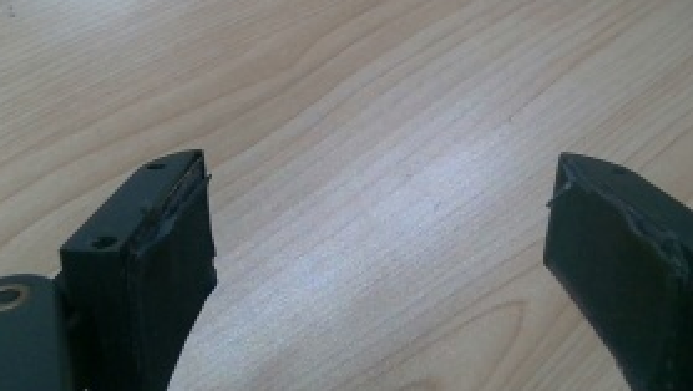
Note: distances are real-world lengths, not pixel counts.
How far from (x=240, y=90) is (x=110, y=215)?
0.428 feet

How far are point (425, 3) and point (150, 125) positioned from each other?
4.99 inches

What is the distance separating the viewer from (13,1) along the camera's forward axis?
216 millimetres

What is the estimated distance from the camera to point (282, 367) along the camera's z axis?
0.510 ft

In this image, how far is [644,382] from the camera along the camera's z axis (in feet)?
0.281

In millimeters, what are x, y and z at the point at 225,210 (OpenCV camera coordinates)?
(-40, 5, 179)

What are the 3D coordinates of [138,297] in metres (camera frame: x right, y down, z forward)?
(-0.029, 0.014, 0.075)

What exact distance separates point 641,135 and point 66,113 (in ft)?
0.706

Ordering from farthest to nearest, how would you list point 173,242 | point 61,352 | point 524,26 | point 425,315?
point 524,26 → point 425,315 → point 173,242 → point 61,352

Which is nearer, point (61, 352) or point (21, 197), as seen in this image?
point (61, 352)

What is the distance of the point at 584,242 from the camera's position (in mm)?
101

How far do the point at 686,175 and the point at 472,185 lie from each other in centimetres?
8.3

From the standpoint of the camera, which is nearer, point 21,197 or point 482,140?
point 21,197

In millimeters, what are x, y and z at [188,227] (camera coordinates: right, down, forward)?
(-27, 6, 93)

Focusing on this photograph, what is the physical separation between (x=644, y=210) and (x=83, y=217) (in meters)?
0.159

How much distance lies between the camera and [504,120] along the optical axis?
0.676 feet

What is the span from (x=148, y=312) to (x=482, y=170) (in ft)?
0.465

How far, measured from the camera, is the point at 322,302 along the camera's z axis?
16.6cm

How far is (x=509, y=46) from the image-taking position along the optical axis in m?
0.226

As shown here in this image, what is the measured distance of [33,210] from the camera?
0.173 metres

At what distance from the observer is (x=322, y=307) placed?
16.5cm

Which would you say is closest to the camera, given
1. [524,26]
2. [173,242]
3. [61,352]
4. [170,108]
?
[61,352]

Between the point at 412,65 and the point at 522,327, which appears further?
the point at 412,65
